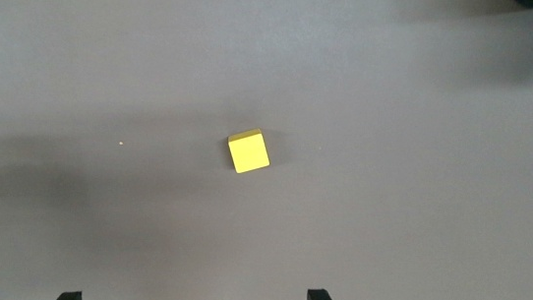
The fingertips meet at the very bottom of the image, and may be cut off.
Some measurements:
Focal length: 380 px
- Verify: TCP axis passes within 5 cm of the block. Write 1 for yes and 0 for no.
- 0
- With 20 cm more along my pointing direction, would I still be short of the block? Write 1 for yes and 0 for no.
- 1
